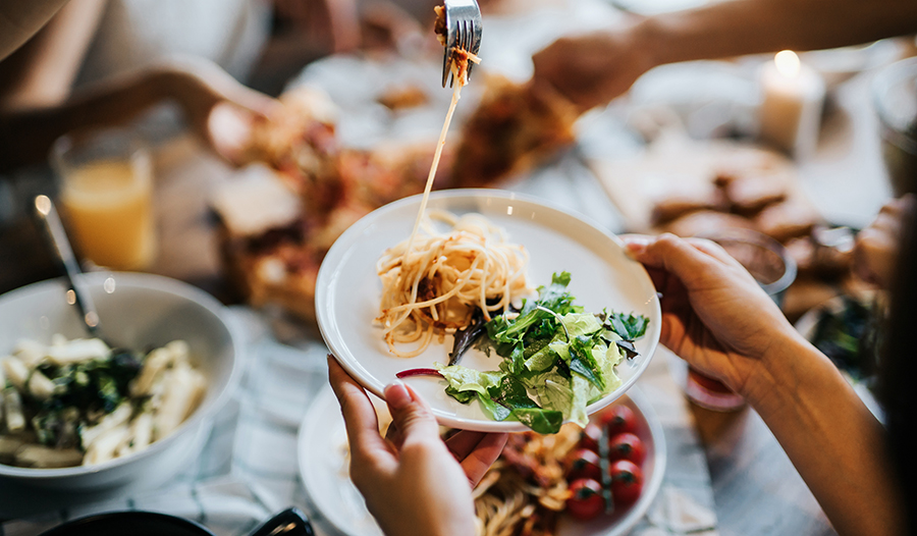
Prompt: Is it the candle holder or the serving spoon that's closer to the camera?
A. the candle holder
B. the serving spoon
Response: B

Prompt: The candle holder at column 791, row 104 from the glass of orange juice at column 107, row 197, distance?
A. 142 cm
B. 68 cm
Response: B

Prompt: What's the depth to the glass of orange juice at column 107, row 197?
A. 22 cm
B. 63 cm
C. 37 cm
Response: B

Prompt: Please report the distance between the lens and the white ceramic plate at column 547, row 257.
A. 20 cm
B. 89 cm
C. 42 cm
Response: C

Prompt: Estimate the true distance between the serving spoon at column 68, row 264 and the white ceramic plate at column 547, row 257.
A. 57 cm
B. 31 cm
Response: B

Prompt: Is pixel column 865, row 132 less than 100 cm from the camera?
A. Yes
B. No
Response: A

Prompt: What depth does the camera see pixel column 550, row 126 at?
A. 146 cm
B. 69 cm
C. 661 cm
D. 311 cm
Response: B

